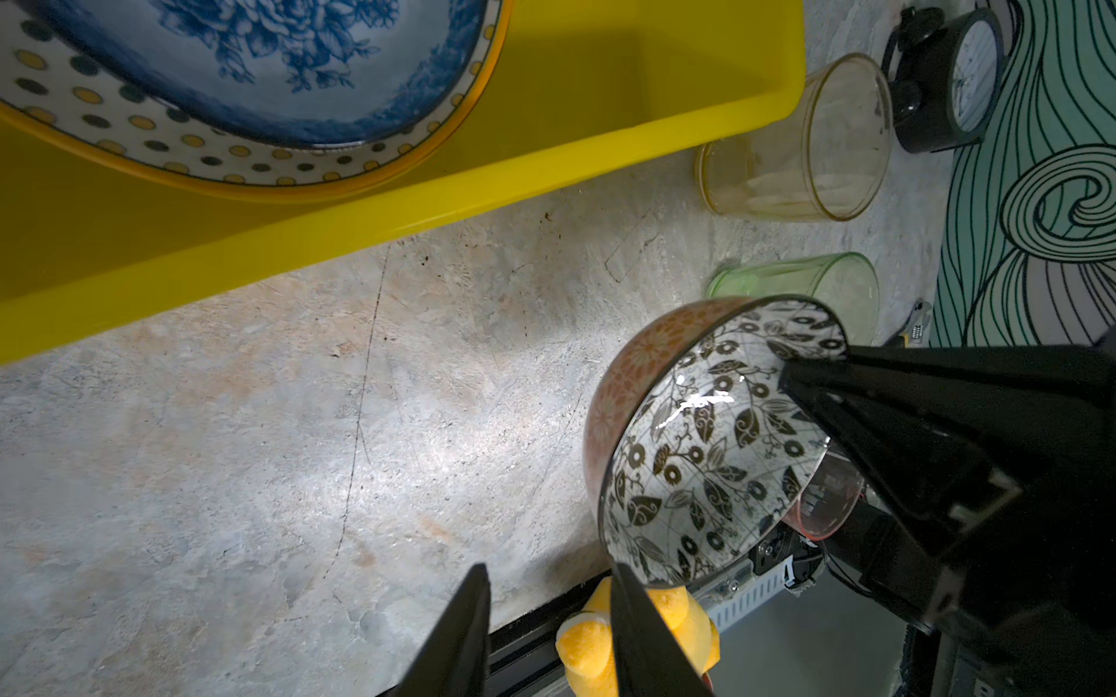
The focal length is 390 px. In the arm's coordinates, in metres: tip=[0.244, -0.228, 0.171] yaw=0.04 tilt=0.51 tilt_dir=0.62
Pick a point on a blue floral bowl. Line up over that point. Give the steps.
Blue floral bowl: at (271, 47)
Where the gripper would land: (430, 397)
Offset right in the picture: about -0.055 m
Offset up in the picture: about 0.136 m
Picture right, in the arm's axes = (cos(yaw), sin(yaw)) = (cos(0.04), sin(0.04)) = (0.999, 0.040)
Picture up, in the arm's axes = (-sin(yaw), cos(yaw)) = (-0.040, 0.999)
Move = offset right * picture right + offset up * picture up = -0.055 * (0.999, 0.040) + 0.136 * (-0.040, 0.999) = (-0.060, 0.134) m
Target = tip + move = (0.244, -0.228) + (-0.060, 0.134) = (0.184, -0.094) m
Distance to move = sqrt((-0.060)^2 + 0.134^2) = 0.147 m
Lined up to begin with (within 0.02 m)? 0.147 >= 0.02, so no
